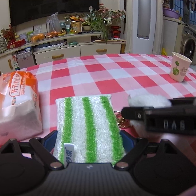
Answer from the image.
distance from camera to the tissue pack at pixel (13, 104)? Use mm. -> 107 millimeters
Find the distance between the cup at pixel (179, 67) and the camera. Use mm. -> 257 millimeters
Find the distance between point (176, 78) and the camera. Use mm. -> 284 millimeters
